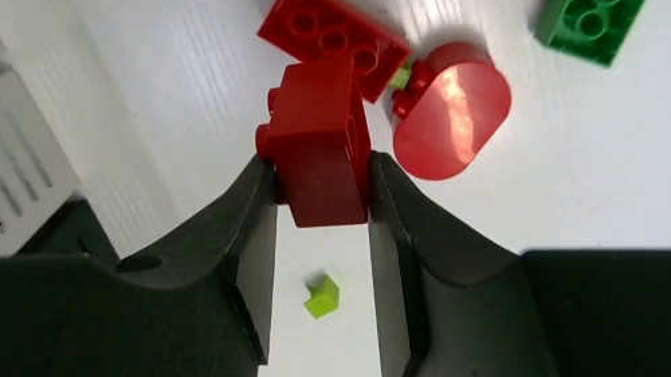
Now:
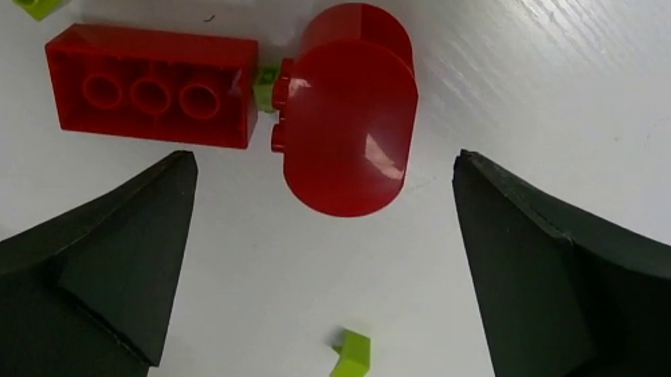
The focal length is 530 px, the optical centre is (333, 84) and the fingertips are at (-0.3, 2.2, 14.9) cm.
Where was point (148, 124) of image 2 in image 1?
[316, 57]
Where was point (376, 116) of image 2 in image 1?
[476, 117]
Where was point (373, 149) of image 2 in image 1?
[462, 138]
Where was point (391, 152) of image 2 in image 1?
[470, 144]
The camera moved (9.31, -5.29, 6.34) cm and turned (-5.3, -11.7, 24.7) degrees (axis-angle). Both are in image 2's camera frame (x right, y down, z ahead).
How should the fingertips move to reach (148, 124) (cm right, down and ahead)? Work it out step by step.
Same point in image 1: (316, 57)
Lens distortion: small
Corrected for the turn = (316, 57) rotated by (5.3, 11.7, -24.7) degrees = (401, -5)
Shift in x = 401 - 148 = 253 px
Pixels from centre = 401 - 333 = 68 px
Depth = (focal length × move right - pixels from centre × move ahead) / shift = (530 × 9.31 - 68 × 6.34) / 253 = (4934.3 - 431.12) / 253 = 4503.18 / 253 = 17.8 cm
Right of the camera = (x - centre x) × depth / focal length = (148 - 333) × 17.8 / 530 = -6.2 cm
Down from the camera = (y - centre y) × depth / focal length = (124 - 84) × 17.8 / 530 = 1.3 cm
From the fingertips = (right, down, depth) - fingertips = (-6.2, 1.3, 17.8) - (-0.3, 2.2, 14.9) = (-5.9, -0.9, 2.9) cm
Would closing now pinch that exact spot? no
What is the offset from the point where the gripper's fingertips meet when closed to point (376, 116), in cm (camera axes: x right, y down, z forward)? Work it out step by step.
Same point in image 1: (476, 117)
Lens distortion: small
Corrected for the turn = (476, 117) rotated by (5.3, 11.7, -24.7) degrees = (588, -23)
Shift in x = 588 - 376 = 212 px
Pixels from centre = 588 - 333 = 255 px
Depth = (focal length × move right - pixels from centre × move ahead) / shift = (530 × 9.31 - 255 × 6.34) / 212 = (4934.3 - 1616.7) / 212 = 3317.6 / 212 = 15.6 cm
Right of the camera = (x - centre x) × depth / focal length = (376 - 333) × 15.6 / 530 = 1.3 cm
Down from the camera = (y - centre y) × depth / focal length = (116 - 84) × 15.6 / 530 = 0.9 cm
From the fingertips = (right, down, depth) - fingertips = (1.3, 0.9, 15.6) - (-0.3, 2.2, 14.9) = (1.6, -1.3, 0.7) cm
Would closing now pinch that exact spot? maybe
